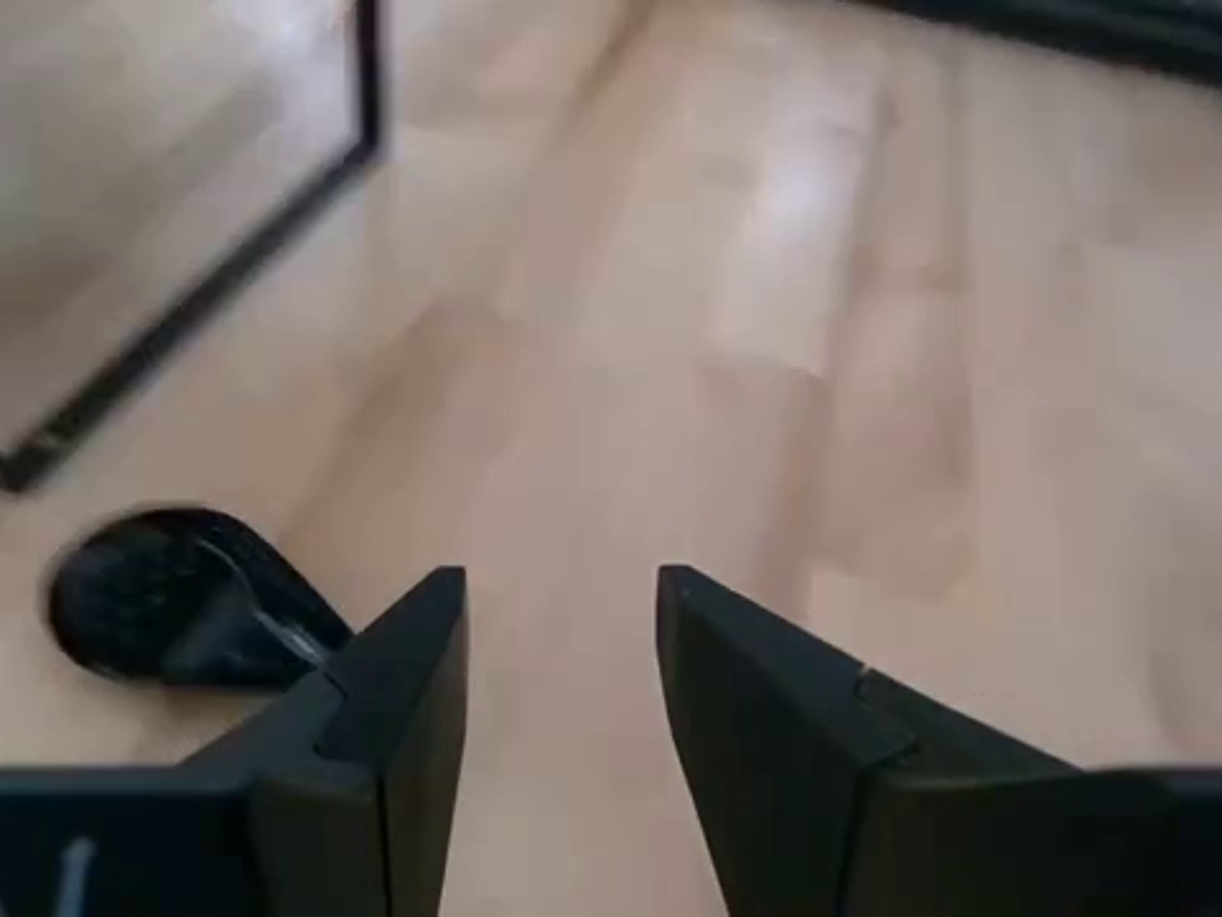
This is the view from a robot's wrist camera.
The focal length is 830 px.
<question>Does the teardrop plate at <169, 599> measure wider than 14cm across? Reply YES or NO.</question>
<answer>NO</answer>
